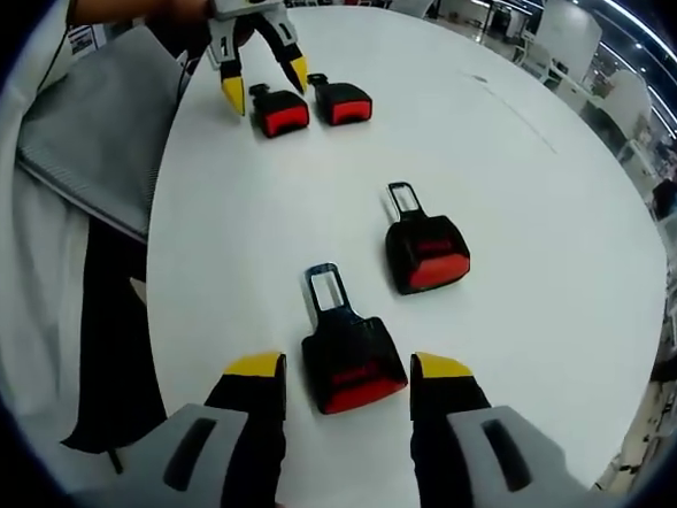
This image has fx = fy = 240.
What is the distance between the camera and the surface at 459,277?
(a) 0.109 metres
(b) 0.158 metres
b

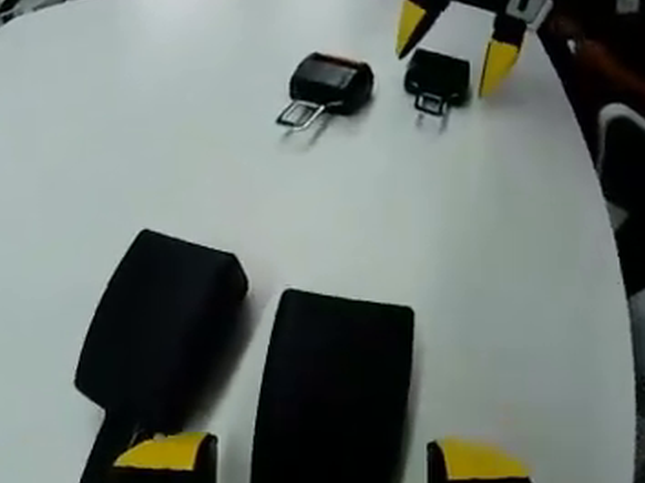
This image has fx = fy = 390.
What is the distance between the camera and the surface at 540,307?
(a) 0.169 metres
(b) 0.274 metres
a

